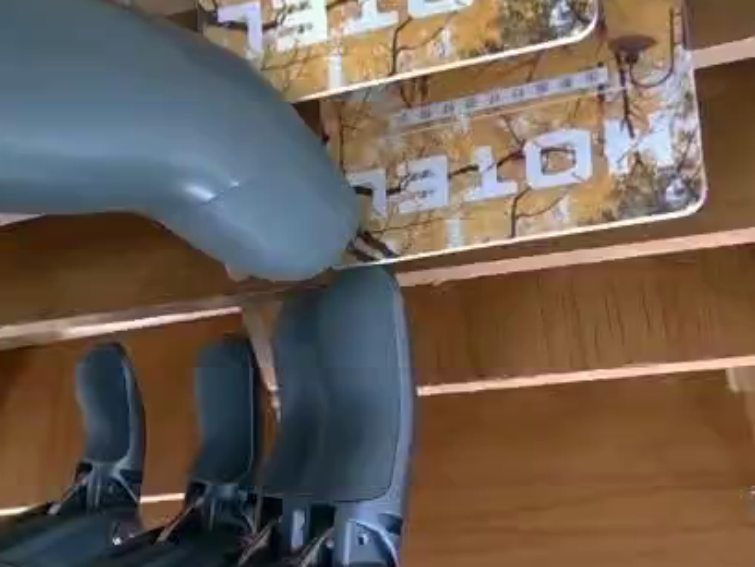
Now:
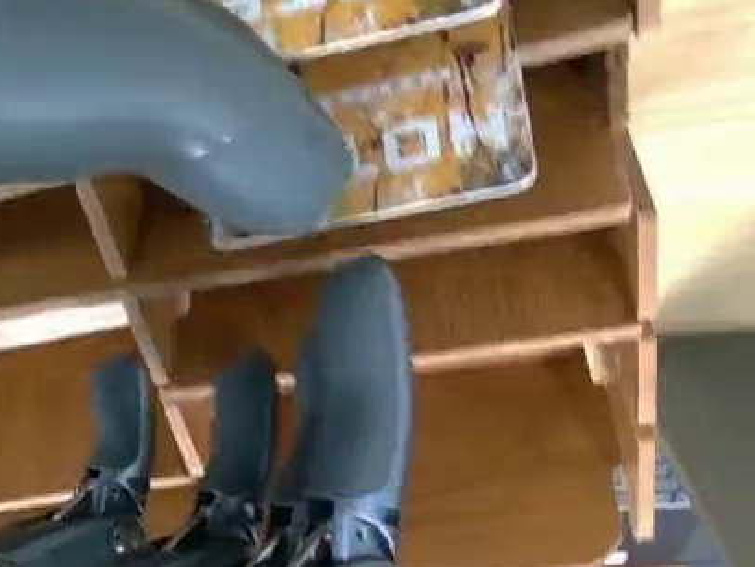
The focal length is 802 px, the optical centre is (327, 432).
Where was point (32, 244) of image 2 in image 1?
[137, 248]
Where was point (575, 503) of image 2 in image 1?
[703, 526]
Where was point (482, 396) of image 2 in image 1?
[604, 403]
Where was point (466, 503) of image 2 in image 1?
[584, 522]
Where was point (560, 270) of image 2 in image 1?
[717, 285]
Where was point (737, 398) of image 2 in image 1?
out of view
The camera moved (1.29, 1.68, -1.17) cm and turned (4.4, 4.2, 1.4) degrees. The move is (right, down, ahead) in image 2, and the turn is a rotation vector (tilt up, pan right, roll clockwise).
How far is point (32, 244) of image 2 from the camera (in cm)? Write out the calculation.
Same point in image 1: (137, 248)
Lens distortion: small
With the camera's turn undone = (137, 248) rotated by (-4.4, -4.2, -1.4) degrees = (73, 314)
Disparity in y = 314 - 244 = 70 px
Pixels from centre = 314 - 432 = -118 px
Depth = (focal length × move down - pixels from centre × move ahead) / disparity = (802 × 1.68 - (-118) × (-1.17)) / 70 = (1347.36 - 138.06) / 70 = 1209.3 / 70 = 17.3 cm
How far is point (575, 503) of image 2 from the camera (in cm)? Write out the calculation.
Same point in image 1: (703, 526)
Lens distortion: small
With the camera's turn undone = (703, 526) rotated by (-4.4, -4.2, -1.4) degrees = (640, 577)
Disparity in y = 577 - 503 = 74 px
Pixels from centre = 577 - 432 = 145 px
Depth = (focal length × move down - pixels from centre × move ahead) / disparity = (802 × 1.68 - 145 × (-1.17)) / 74 = (1347.36 - (-169.65)) / 74 = 1517.01 / 74 = 20.5 cm
